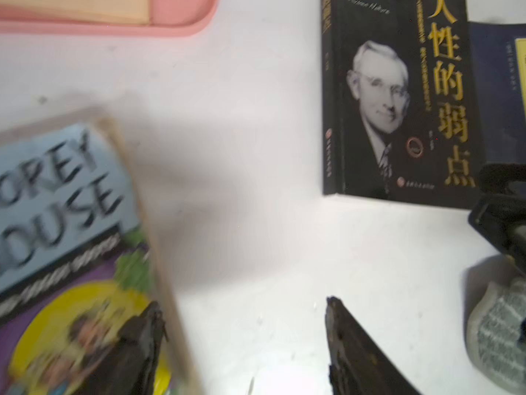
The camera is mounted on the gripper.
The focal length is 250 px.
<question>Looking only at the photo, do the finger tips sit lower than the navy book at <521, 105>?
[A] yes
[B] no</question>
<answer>A</answer>
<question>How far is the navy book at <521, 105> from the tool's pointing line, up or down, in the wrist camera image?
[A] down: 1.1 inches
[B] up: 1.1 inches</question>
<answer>B</answer>
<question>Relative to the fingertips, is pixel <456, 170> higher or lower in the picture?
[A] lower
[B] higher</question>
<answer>B</answer>
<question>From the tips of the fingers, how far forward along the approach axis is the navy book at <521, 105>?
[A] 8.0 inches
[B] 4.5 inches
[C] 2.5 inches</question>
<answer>A</answer>
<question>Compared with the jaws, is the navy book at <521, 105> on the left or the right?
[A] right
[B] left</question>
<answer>A</answer>
